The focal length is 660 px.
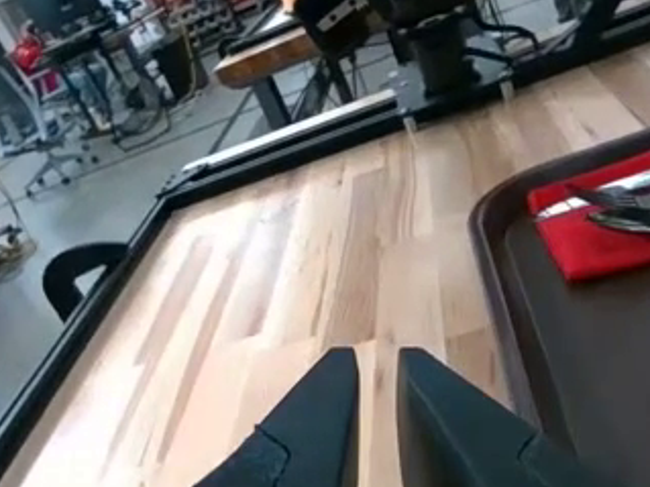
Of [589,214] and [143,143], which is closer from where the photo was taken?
[589,214]

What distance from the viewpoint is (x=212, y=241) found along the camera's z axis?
27.28 inches

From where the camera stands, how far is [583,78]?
671mm

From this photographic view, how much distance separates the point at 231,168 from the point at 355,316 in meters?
0.440

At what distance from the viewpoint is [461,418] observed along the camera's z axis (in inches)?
3.12

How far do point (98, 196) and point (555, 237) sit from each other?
418.2 cm

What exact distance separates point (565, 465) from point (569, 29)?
0.730 m

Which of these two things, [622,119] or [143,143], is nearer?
[622,119]

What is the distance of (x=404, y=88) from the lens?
31.00 inches

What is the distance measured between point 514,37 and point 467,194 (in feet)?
1.041

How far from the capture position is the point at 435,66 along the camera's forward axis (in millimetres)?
720

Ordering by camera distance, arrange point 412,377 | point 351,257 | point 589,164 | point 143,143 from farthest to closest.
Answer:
1. point 143,143
2. point 351,257
3. point 589,164
4. point 412,377

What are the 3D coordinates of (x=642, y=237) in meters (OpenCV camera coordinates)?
(0.186, -0.003, 0.386)

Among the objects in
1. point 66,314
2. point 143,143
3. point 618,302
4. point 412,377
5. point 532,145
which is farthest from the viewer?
point 143,143

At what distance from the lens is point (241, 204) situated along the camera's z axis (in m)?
0.753

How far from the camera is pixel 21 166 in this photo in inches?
207.41

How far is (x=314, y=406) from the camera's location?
8.2cm

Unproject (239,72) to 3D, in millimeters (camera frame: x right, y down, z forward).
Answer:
(-222, -443, 1731)

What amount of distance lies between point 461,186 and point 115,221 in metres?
3.326

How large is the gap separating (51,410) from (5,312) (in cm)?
329.8

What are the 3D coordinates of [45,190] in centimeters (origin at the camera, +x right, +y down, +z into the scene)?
(-215.1, -40.5, 508.9)

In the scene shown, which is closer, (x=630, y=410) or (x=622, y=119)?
(x=630, y=410)

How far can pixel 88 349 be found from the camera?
1.923 feet
